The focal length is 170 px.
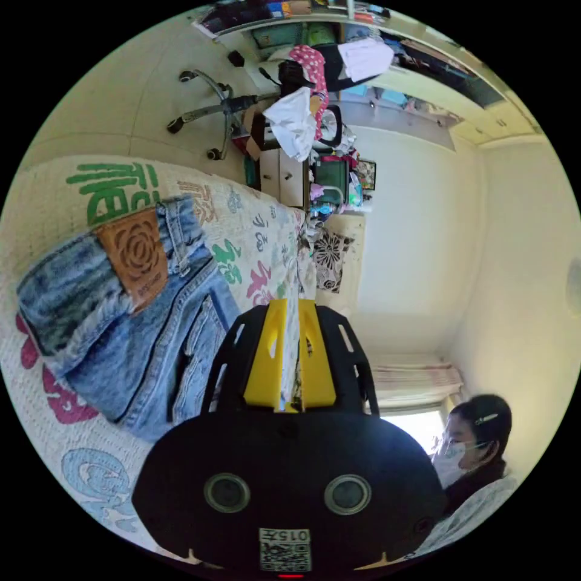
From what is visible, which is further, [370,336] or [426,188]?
[370,336]

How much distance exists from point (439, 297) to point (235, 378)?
259.4cm

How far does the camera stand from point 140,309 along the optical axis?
116 millimetres

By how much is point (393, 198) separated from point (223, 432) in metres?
1.993

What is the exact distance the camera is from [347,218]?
4.709 ft

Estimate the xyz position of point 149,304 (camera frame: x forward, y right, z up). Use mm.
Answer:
(127, -136, -8)

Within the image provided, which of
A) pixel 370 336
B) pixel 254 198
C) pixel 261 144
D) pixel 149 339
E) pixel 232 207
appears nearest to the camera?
pixel 149 339

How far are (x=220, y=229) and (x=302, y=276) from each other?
3.071 ft

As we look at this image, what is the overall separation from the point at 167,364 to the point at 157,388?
3.1cm

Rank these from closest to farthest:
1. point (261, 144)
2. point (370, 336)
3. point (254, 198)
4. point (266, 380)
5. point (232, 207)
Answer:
1. point (266, 380)
2. point (232, 207)
3. point (254, 198)
4. point (261, 144)
5. point (370, 336)

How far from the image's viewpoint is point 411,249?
1.581 m

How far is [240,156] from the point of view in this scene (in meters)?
0.856

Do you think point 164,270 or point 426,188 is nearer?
point 164,270

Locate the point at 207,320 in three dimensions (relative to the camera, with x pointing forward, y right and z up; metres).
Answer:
(0.223, -0.121, -0.035)

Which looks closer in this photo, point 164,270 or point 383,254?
point 164,270

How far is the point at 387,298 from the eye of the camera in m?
1.859

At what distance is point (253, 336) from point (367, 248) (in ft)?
5.972

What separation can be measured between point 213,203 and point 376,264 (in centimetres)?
181.3

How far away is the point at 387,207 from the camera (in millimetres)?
1433

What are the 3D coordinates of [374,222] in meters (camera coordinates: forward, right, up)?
(1.517, 0.827, 0.748)

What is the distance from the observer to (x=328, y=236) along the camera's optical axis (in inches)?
52.69

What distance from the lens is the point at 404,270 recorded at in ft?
5.555

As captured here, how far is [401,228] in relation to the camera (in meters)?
1.500
